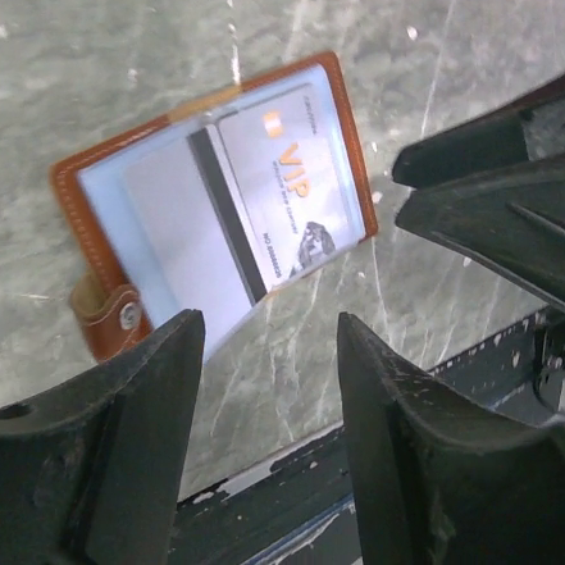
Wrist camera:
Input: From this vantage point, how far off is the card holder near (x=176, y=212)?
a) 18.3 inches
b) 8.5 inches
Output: b
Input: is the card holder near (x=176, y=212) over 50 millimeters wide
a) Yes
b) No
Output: a
